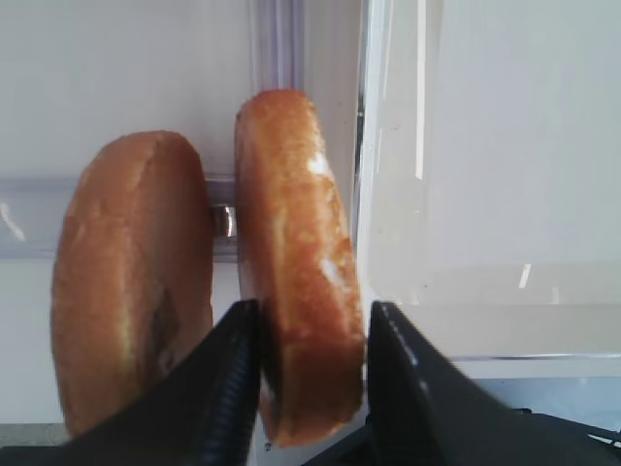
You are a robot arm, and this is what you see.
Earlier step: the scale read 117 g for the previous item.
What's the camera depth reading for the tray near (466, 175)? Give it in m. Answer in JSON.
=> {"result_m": 0.19}
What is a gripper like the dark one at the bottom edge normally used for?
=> Grasping and moving objects
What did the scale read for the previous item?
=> 117 g
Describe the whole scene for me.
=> Two orange-brown, rounded items with a glossy look are near the dark, blurry gripper at the bottom of the view. Behind them are pale, whitish surfaces with raised edges, like shallow bins or trays. A strip of light blue shows at the lower right.
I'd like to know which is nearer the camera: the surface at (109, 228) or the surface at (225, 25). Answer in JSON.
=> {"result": "surface at (109, 228)"}
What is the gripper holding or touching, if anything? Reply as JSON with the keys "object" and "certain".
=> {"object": "long orange-brown item with a shiny surface", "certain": false}
